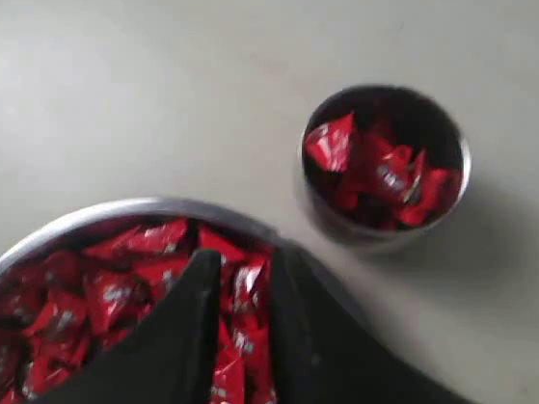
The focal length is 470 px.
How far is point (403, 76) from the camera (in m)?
0.275
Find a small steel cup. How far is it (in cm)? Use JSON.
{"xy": [421, 124], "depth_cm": 20.2}
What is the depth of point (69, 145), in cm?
29.0
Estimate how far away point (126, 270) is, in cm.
25.1
